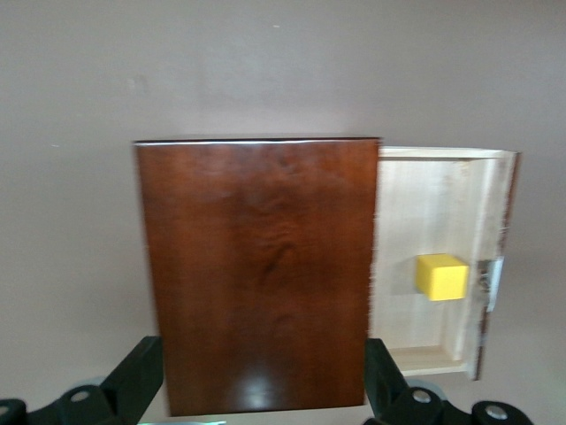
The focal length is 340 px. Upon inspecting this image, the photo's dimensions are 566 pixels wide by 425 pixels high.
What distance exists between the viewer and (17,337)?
620mm

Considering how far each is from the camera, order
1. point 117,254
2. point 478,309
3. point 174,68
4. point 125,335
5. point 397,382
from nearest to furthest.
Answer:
point 397,382, point 478,309, point 174,68, point 117,254, point 125,335

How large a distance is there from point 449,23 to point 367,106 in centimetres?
17.5

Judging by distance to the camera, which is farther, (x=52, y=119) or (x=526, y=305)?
(x=526, y=305)

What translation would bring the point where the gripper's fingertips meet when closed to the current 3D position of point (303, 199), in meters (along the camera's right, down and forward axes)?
(0.030, -0.080, 0.206)

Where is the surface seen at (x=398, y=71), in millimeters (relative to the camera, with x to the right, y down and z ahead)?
(179, -231, 542)

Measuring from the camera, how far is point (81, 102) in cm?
52.8

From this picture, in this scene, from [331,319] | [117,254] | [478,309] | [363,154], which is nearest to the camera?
[363,154]

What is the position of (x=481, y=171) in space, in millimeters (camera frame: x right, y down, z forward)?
(261, -60, 454)

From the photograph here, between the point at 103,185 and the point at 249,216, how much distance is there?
32.7 cm

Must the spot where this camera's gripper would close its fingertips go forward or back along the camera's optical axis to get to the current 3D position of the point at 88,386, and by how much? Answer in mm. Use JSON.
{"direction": "back", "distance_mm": 53}

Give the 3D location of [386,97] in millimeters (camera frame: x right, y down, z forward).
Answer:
(162, -191, 552)

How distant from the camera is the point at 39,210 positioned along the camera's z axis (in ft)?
1.858

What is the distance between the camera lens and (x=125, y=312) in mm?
620

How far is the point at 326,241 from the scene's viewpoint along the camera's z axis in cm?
38.3

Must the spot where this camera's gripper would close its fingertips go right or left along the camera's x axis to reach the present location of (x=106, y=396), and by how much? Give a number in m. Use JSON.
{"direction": "left", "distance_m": 0.049}

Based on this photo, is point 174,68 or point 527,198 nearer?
point 174,68

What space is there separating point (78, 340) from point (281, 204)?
519 millimetres

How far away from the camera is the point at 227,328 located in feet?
1.329

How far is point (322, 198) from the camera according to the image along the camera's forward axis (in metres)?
0.371

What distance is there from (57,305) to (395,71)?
2.317ft

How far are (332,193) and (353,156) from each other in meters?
0.045

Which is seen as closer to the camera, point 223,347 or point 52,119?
point 223,347

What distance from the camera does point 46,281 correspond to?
597 millimetres

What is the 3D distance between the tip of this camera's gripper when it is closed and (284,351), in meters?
0.273

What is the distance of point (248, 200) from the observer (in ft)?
1.206

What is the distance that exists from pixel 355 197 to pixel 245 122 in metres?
0.261
